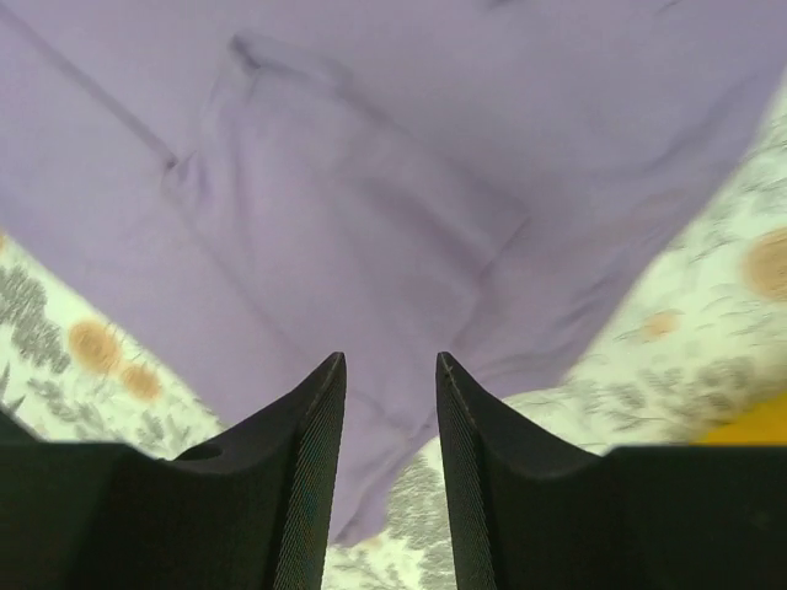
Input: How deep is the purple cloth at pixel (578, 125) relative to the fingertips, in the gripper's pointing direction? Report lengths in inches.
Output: 5.7 in
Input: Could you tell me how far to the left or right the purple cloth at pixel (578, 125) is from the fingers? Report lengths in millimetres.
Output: right: 94 mm
